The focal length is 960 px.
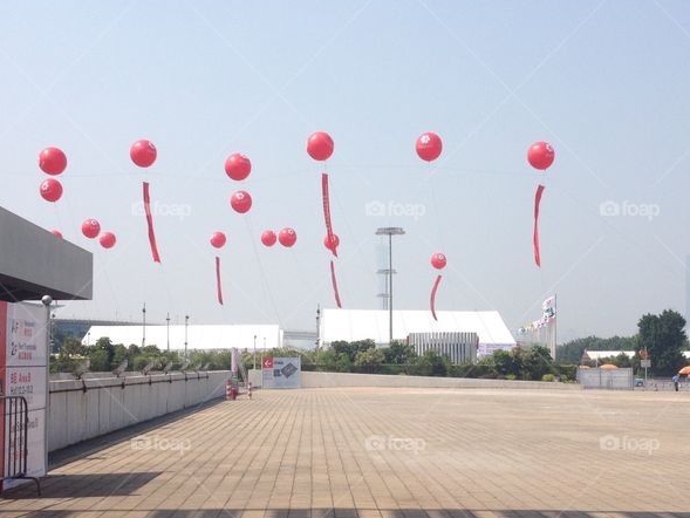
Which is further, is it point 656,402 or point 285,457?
point 656,402

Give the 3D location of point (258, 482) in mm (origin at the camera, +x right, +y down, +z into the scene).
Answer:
(-1150, 2969, 12683)

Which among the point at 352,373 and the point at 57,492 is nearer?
the point at 57,492

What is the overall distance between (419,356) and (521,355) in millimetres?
9303

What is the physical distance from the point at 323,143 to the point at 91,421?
756 cm

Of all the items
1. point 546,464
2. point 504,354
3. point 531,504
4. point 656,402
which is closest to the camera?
point 531,504

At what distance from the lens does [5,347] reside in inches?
457

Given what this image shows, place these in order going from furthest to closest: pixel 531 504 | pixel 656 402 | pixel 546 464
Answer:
pixel 656 402
pixel 546 464
pixel 531 504

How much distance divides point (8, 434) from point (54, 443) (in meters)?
5.56

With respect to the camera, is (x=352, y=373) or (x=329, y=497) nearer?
(x=329, y=497)

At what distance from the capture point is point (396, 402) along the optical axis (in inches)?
1589

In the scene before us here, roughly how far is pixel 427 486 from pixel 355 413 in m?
19.0

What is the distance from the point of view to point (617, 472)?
45.9ft

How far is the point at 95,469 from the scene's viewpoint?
14.2 meters

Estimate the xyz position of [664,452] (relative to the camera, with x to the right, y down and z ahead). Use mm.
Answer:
(5826, 3533, 17182)

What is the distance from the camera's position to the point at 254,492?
11.6m

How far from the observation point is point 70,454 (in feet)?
54.5

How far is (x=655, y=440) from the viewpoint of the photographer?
795 inches

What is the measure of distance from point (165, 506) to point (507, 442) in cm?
1056

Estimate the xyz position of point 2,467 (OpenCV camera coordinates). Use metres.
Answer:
(-4.03, 2.46, 11.35)

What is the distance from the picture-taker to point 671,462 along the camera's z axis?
51.0ft

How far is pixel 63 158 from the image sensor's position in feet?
57.5

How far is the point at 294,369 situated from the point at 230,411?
29453 mm
